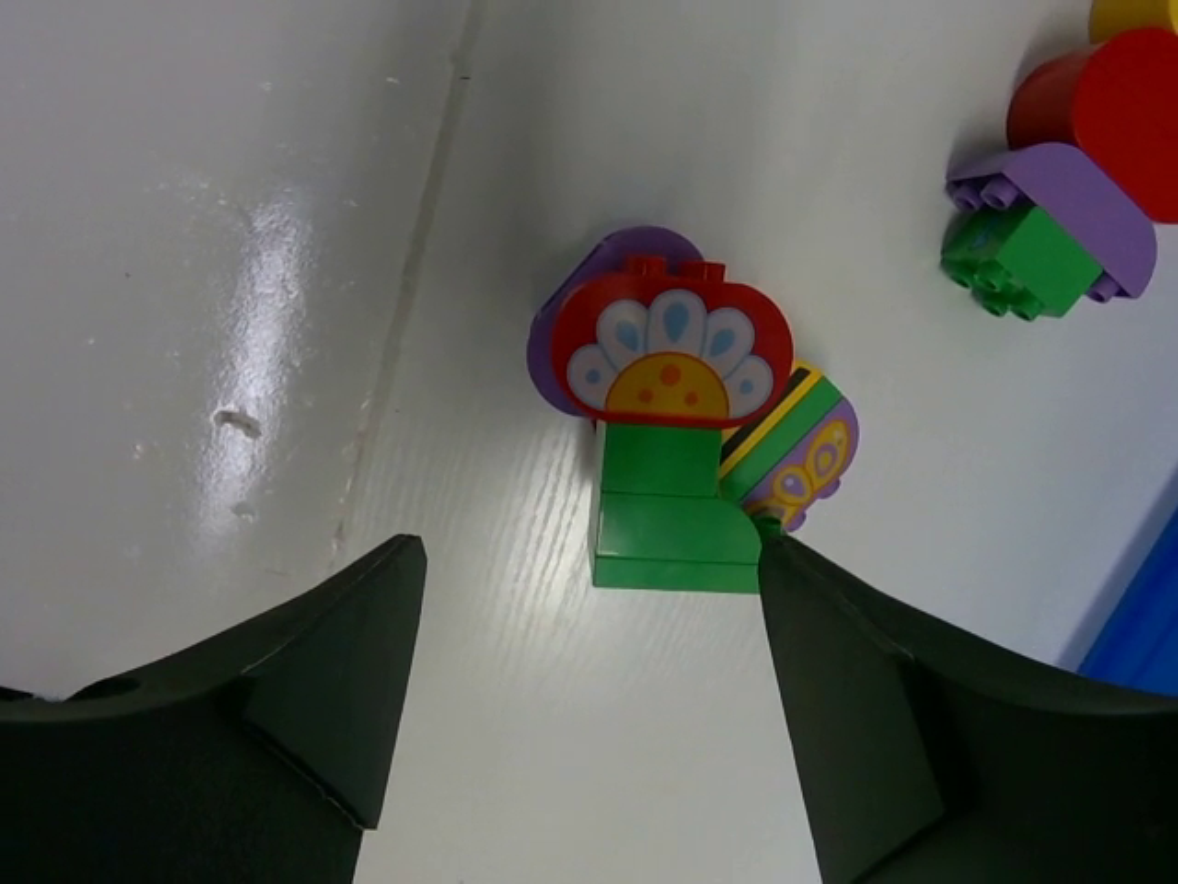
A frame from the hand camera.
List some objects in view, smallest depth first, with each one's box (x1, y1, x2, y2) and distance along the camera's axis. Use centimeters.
1. red flower toy block: [552, 258, 793, 429], 18.7 cm
2. green toy block: [598, 424, 722, 497], 19.4 cm
3. green toy block: [593, 492, 762, 593], 20.0 cm
4. red cylindrical toy block: [1007, 29, 1178, 223], 20.7 cm
5. purple toy block: [526, 227, 703, 416], 21.0 cm
6. purple toy block: [948, 144, 1158, 302], 21.2 cm
7. green toy block: [942, 206, 1103, 320], 21.8 cm
8. green toy block: [720, 376, 843, 501], 22.6 cm
9. purple toy block: [742, 400, 860, 532], 23.2 cm

